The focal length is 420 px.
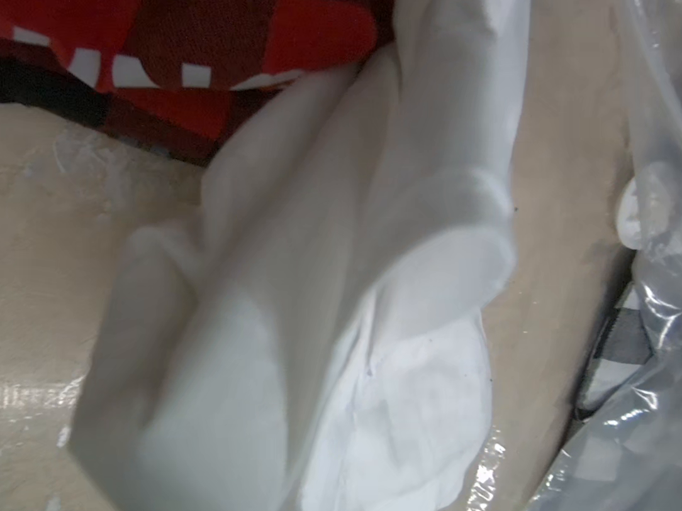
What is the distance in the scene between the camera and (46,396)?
164 millimetres

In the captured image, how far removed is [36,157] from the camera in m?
0.145

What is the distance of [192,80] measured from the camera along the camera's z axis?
0.125 metres

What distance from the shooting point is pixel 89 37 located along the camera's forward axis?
10.5 cm

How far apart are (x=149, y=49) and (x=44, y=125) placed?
0.067 metres

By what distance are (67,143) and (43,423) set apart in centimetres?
11.9

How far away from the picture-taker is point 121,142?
0.159m

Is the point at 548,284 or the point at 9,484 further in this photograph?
the point at 548,284

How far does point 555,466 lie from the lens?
378mm

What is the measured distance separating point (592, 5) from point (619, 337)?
215 millimetres

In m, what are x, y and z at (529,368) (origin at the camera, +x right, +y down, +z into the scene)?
(0.125, 0.074, 0.333)

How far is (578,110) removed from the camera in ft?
0.966

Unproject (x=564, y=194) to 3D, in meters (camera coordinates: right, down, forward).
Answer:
(0.134, -0.036, 0.307)

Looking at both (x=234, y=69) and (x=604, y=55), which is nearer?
(x=234, y=69)

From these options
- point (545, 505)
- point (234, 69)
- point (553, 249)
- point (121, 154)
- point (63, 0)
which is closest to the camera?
point (63, 0)

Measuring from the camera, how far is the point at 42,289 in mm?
155

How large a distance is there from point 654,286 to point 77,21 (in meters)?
0.393

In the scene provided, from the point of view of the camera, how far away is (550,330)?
0.333 metres

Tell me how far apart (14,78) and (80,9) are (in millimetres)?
45

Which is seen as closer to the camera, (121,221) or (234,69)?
(234,69)

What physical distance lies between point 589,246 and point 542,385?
0.319 ft

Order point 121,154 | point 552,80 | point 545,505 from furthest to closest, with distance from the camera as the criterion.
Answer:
point 545,505, point 552,80, point 121,154

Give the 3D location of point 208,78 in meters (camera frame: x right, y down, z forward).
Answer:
(-0.041, -0.052, 0.126)
